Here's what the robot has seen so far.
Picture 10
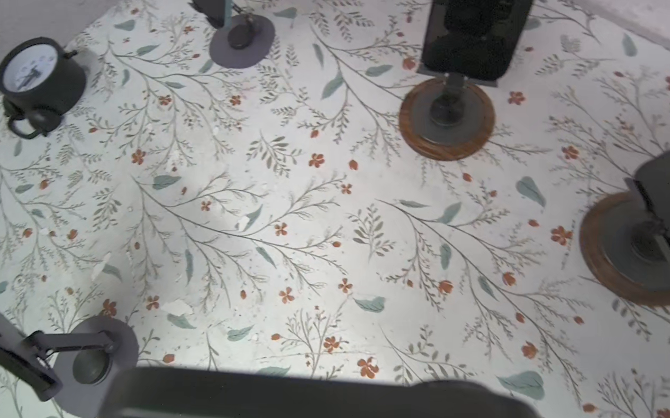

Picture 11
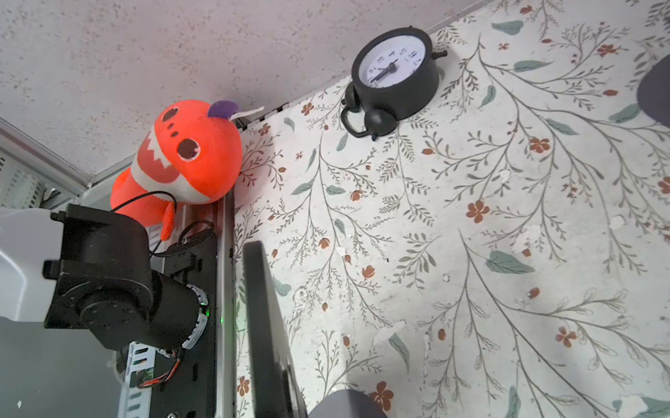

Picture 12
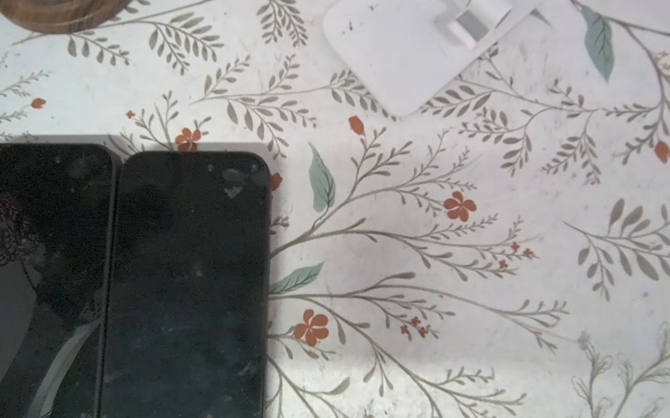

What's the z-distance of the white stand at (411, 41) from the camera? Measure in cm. 19 cm
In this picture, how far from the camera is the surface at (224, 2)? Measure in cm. 20 cm
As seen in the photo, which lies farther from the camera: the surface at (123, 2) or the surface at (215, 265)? The surface at (123, 2)
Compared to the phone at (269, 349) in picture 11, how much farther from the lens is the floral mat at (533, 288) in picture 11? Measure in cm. 15 cm
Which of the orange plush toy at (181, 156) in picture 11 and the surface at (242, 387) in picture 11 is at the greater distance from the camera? The orange plush toy at (181, 156) in picture 11
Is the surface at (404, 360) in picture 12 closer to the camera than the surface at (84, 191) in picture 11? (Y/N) Y
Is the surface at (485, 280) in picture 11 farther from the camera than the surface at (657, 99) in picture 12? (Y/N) Y
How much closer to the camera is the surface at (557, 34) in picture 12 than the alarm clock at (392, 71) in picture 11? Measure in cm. 18 cm
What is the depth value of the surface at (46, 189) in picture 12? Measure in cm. 16 cm
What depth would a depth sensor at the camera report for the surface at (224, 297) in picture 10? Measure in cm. 33 cm
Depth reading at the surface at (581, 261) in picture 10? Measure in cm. 31 cm
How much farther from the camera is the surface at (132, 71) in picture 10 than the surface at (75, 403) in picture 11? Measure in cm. 8 cm
